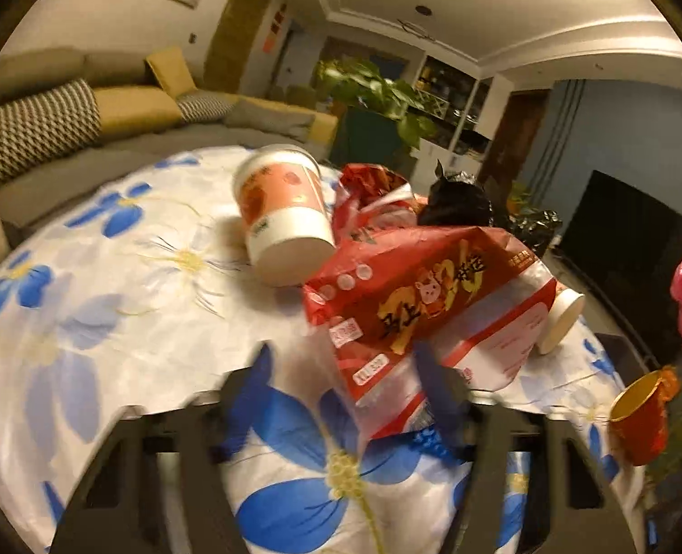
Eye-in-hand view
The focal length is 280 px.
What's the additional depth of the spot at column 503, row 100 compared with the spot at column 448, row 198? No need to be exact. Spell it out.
one hundred twenty inches
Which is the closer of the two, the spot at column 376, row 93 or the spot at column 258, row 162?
the spot at column 258, row 162
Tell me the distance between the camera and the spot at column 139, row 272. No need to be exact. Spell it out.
six inches
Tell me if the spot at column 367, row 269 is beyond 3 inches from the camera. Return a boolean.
true
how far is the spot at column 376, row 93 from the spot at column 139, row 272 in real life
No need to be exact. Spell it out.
twenty-one inches
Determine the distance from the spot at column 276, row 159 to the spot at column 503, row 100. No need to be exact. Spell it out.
one hundred ninety-two inches
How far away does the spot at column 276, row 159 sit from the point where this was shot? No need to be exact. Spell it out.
seven inches
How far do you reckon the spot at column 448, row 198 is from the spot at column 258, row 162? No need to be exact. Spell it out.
five inches
